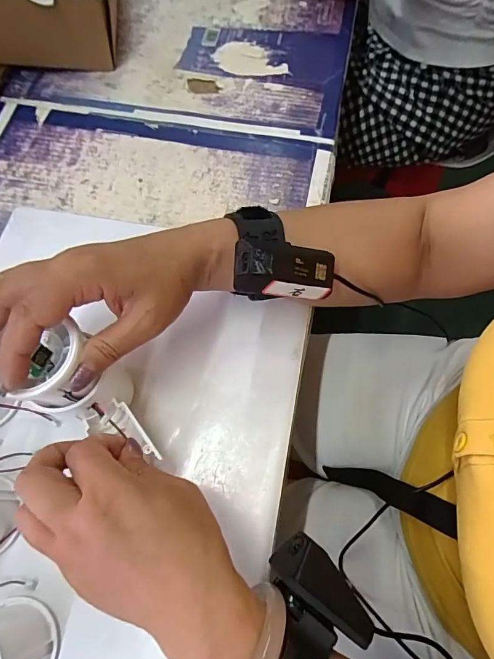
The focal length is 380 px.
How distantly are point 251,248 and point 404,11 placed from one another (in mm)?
616

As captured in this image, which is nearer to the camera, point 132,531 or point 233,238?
point 132,531

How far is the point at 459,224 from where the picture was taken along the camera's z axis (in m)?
0.283

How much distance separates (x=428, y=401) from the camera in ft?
1.293

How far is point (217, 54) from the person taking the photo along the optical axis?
49.0 centimetres

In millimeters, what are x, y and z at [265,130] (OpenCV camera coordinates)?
(22, -203, 427)

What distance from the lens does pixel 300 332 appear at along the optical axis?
319 mm

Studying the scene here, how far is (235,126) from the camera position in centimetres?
43.2

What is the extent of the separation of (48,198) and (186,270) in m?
0.226

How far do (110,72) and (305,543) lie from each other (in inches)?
20.38

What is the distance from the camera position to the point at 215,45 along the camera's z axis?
498 millimetres

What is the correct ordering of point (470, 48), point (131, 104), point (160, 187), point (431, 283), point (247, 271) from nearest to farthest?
point (247, 271)
point (431, 283)
point (160, 187)
point (131, 104)
point (470, 48)

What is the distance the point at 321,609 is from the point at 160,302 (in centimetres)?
20.0

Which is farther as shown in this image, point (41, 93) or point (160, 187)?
point (41, 93)

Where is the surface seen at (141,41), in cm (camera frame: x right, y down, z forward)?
(-12.4, -33.7, 50.5)

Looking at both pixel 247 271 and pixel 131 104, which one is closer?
pixel 247 271

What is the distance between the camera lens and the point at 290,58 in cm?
47.9

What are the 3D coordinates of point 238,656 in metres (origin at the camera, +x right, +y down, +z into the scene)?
(-0.003, 0.153, 0.163)

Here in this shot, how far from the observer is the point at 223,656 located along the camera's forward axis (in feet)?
0.538

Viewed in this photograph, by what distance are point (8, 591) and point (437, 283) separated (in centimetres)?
38.9

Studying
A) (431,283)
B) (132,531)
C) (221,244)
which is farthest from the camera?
(431,283)

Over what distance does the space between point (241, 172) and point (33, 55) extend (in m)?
0.262

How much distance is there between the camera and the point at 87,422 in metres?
0.269
